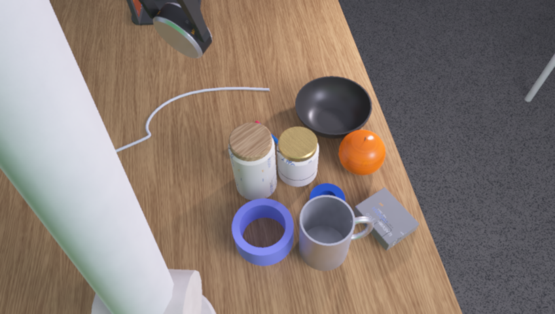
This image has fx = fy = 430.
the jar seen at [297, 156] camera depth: 71.8 cm
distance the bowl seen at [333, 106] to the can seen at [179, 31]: 39.9 cm
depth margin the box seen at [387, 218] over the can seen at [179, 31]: 13.5 cm
